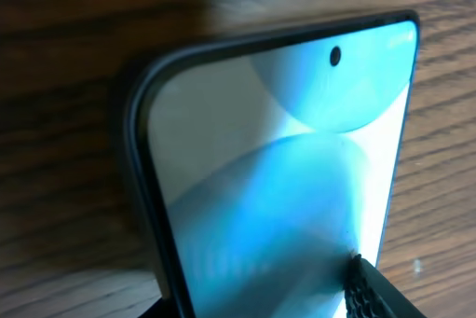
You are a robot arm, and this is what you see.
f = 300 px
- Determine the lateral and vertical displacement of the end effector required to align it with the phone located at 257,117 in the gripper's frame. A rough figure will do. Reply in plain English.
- The offset is 2 mm left and 54 mm up.
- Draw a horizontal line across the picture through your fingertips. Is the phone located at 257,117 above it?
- Yes.
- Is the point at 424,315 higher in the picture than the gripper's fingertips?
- No.
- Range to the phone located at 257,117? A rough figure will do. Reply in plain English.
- I'd estimate 63 mm.
